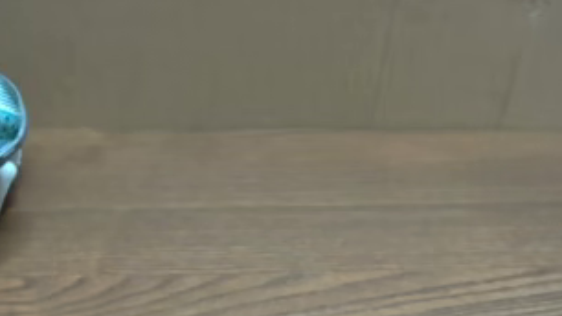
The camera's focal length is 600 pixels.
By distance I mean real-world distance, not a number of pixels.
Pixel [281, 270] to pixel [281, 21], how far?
27.0 centimetres
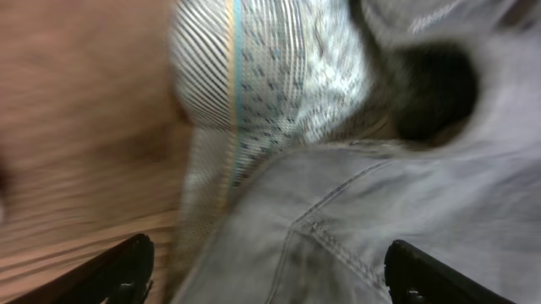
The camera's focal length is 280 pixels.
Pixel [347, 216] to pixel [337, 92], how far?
6.4 centimetres
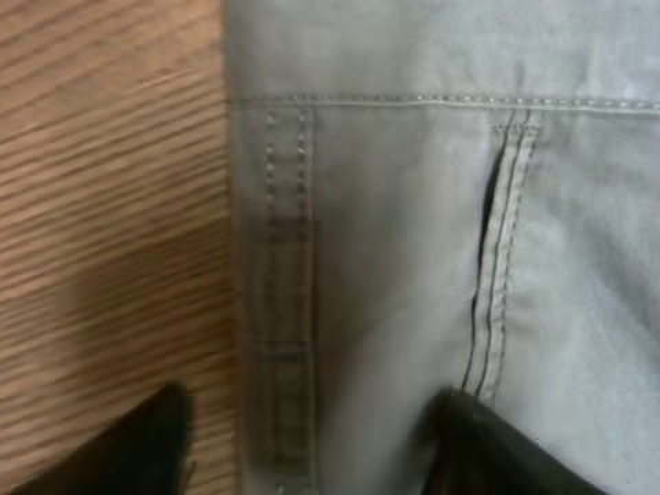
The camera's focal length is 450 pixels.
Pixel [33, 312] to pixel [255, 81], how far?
8.3 centimetres
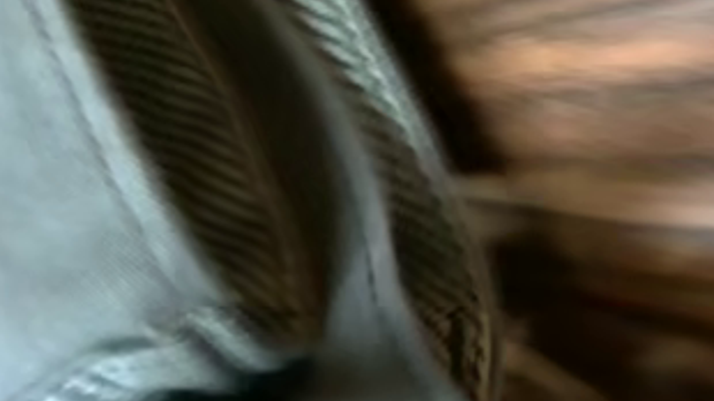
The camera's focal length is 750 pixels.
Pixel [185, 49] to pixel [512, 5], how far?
4.1 centimetres
